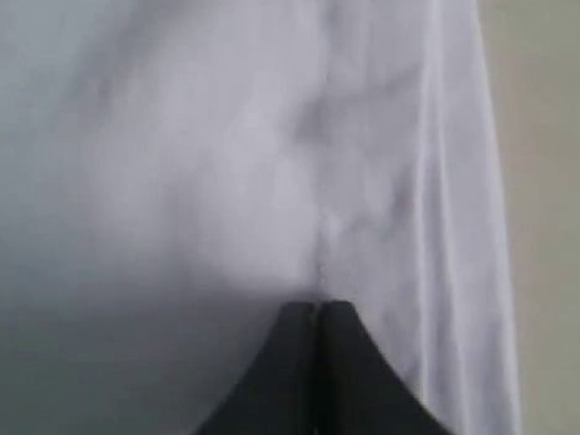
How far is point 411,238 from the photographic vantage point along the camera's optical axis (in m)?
0.120

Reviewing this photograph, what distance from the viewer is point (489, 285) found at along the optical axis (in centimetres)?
11.9

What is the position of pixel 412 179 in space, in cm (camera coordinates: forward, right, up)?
(12.0, 2.4, 0.7)

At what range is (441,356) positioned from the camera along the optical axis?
0.395 ft

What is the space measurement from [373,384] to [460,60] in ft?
0.216

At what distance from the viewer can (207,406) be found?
126mm

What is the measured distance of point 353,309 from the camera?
11.4cm

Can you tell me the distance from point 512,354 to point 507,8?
0.218 ft

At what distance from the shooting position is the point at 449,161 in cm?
11.9

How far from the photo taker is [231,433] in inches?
2.99

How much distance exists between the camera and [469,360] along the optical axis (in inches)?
4.73

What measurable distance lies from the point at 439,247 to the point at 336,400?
0.044 m

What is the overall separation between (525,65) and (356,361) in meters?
0.066

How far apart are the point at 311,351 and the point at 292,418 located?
0.065ft

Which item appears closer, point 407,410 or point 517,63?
point 407,410

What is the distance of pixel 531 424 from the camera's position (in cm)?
11.9

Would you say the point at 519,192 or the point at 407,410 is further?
the point at 519,192

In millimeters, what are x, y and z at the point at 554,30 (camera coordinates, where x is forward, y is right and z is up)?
(115, 51, 36)

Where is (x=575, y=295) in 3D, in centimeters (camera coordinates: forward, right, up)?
(11.7, 5.4, -1.5)

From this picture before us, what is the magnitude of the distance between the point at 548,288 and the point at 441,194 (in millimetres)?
27

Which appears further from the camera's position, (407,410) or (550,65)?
(550,65)
